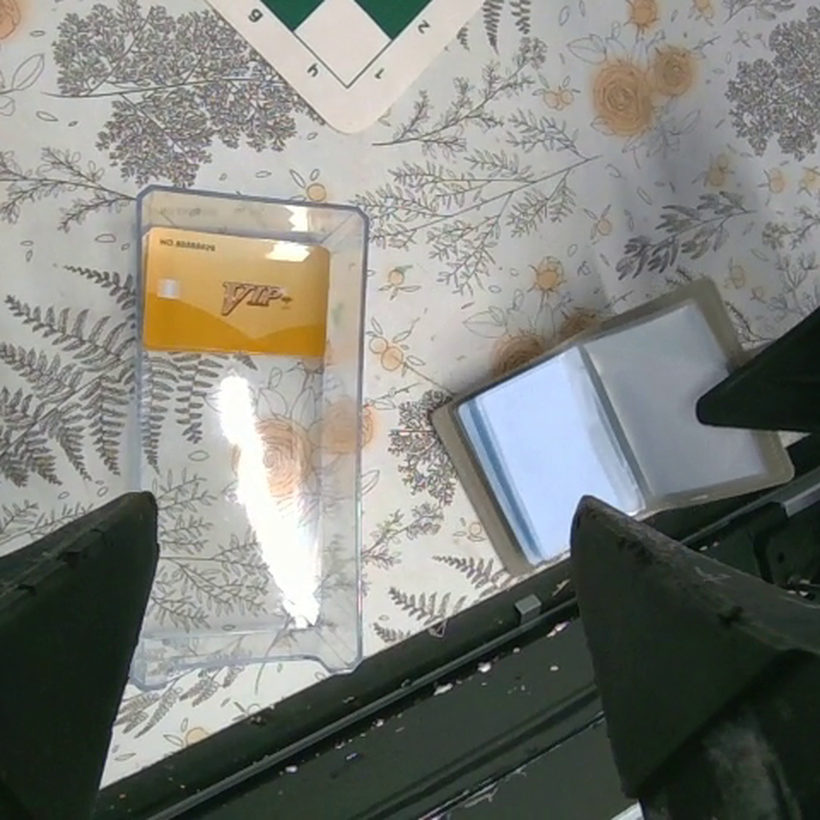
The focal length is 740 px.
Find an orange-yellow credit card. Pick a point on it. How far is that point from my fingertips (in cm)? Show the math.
Where the fingertips would meet: at (358, 510), depth ≈ 14.9 cm
Orange-yellow credit card: at (236, 289), depth ≈ 34.6 cm
Forward = object depth − fingertip depth = 34.6 − 14.9 = 19.7 cm
Right of the fingertips ≈ -6.0 cm
Down from the fingertips ≈ -7.9 cm
Straight-line distance = √(forward² + right² + down²) = √(19.7² + (-6.0)² + (-7.9)²) = 22.1 cm
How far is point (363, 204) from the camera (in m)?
0.38
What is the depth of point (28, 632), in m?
0.09
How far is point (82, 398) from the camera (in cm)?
33.5
